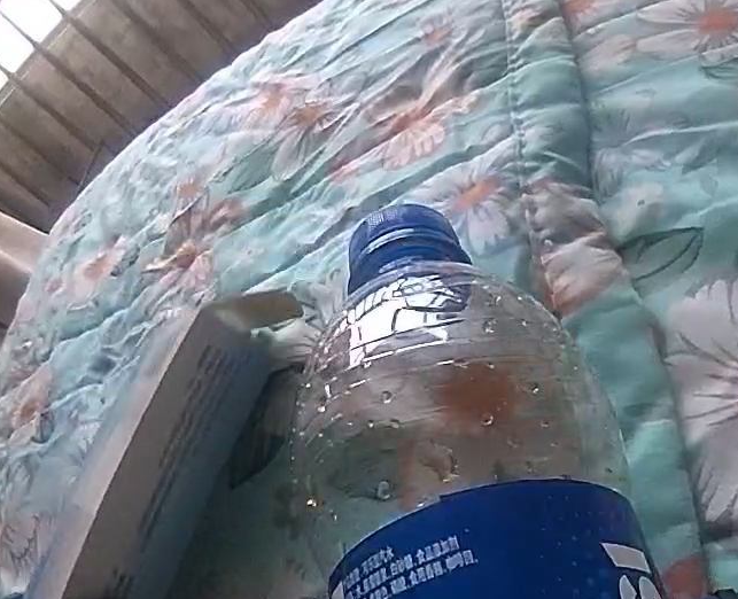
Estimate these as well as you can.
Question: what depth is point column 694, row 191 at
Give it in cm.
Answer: Maybe 19.3 centimetres.

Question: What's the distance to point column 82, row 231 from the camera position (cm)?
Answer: Approximately 54.5 centimetres.

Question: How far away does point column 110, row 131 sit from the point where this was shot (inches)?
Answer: Close to 95.8 inches.

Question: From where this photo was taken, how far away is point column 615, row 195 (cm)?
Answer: 21.1 centimetres from the camera.

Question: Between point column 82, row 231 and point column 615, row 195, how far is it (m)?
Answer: Roughly 0.458 metres.

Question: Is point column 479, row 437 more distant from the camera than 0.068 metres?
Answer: yep

